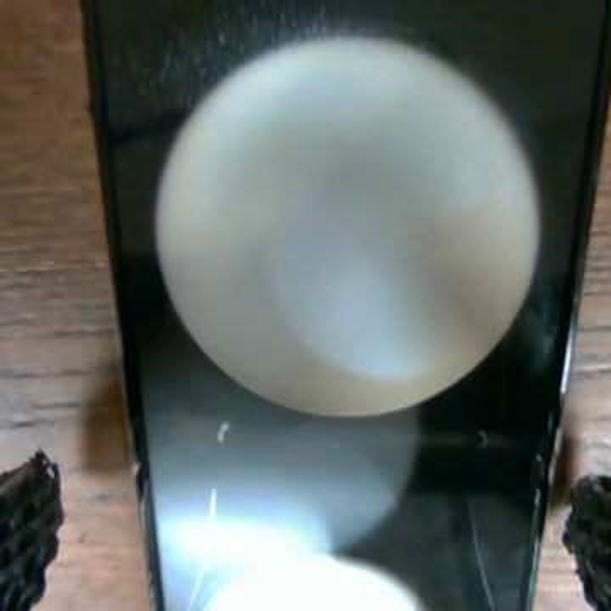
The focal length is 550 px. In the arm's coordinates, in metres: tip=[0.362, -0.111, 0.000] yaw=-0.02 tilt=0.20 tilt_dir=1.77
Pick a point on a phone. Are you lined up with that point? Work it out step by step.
Phone: pixel (309, 508)
Where the gripper would land: (322, 487)
Error right in the picture ≈ -0.003 m
Error up in the picture ≈ -0.005 m
Picture right, in the arm's axes = (cos(yaw), sin(yaw)) = (cos(-0.02), sin(-0.02)) = (1.000, -0.020)
Picture up, in the arm's axes = (-sin(yaw), cos(yaw)) = (0.020, 1.000)
Move = error right × picture right + error up × picture up = -0.003 × (1.000, -0.020) + (-0.005) × (0.020, 1.000) = (-0.003, -0.005) m
New position = tip + move = (0.362, -0.111) + (-0.003, -0.005) = (0.359, -0.116) m
Length of the move = √((-0.003)² + (-0.005)²) = 0.006 m
Lined up (within 0.02 m)? 0.006 < 0.02, so yes
